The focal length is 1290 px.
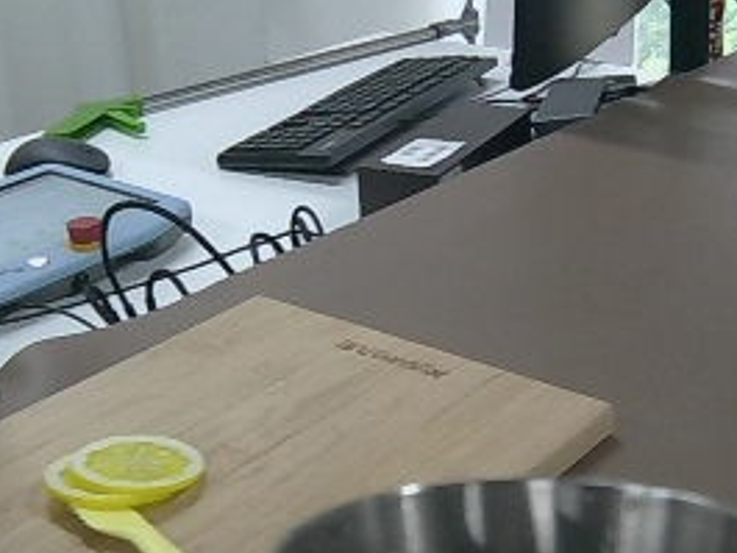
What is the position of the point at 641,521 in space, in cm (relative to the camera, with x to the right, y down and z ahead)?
(2.8, 2.5, 13.2)

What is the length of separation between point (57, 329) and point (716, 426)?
1.791 feet

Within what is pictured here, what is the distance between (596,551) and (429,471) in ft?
1.464

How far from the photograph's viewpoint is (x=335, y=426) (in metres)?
0.618

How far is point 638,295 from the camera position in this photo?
786 mm

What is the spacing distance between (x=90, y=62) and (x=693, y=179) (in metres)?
2.124

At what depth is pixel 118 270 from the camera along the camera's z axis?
110.0cm

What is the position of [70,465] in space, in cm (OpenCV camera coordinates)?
(-12.9, 8.3, 56.7)

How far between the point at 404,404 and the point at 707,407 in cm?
15.6

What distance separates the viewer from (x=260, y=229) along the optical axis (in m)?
1.202

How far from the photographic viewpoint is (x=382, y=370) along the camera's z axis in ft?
2.193

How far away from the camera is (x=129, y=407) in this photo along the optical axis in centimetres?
64.5

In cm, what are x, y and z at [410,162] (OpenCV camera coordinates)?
(3.8, -10.3, 117.0)

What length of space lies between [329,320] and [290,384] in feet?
0.257

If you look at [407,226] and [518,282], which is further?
[407,226]

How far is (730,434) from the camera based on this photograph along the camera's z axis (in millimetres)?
625

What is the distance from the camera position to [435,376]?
65.9 centimetres

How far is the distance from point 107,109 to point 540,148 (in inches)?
26.36

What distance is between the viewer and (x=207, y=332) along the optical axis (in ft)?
2.369
